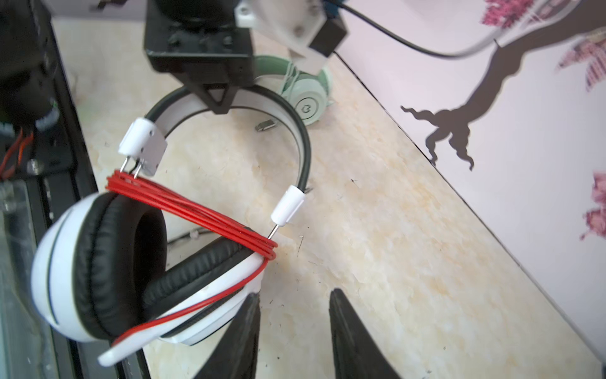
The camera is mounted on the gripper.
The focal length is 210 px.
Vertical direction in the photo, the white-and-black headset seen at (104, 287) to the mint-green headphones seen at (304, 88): up.
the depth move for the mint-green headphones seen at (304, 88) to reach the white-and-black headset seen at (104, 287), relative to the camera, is closer
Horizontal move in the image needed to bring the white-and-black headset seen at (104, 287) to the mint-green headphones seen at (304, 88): right.
